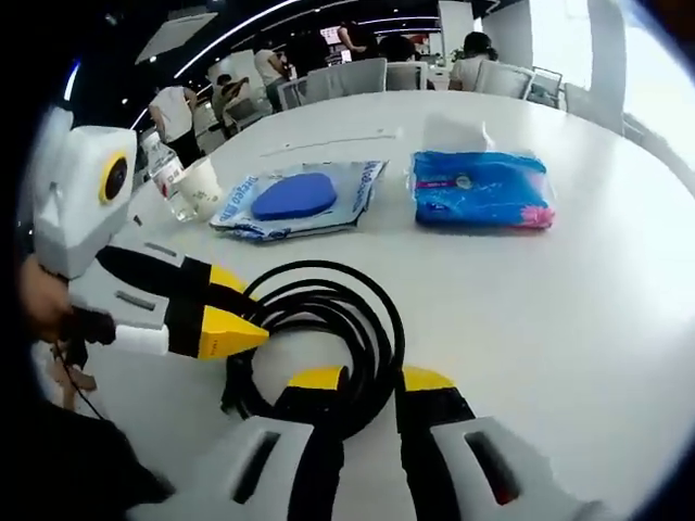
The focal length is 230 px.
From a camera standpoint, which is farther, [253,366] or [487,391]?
[253,366]

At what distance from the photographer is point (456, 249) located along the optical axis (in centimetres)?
17.8

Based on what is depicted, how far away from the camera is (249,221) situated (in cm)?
24.3

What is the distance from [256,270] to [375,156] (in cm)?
23.0

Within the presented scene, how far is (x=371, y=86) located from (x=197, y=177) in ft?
3.09

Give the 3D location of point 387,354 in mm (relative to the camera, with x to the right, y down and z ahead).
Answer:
(13, 53, 129)

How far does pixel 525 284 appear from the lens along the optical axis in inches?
5.73

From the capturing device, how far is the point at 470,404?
0.10 m

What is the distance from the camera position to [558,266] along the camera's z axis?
0.15 m

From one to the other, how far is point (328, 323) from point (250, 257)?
0.409ft

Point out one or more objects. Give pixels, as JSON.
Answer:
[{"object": "coiled cable", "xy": [326, 326]}]

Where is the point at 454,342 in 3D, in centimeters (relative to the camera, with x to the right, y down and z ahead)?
(5.7, 4.9, 13.2)

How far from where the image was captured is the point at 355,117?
49.2cm

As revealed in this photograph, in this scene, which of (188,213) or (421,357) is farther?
(188,213)

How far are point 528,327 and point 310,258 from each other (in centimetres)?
18.4

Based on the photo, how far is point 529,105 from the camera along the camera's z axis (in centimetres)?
55.0

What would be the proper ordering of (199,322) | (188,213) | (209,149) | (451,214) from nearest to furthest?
(199,322), (451,214), (188,213), (209,149)

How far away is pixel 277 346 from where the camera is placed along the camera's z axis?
15.0 centimetres
